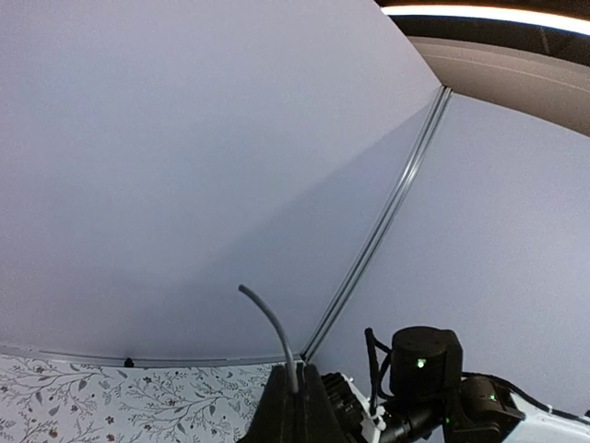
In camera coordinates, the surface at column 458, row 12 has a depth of 1.61 meters.
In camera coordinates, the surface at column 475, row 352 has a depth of 0.61 meters.
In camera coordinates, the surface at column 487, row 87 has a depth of 2.35 meters.
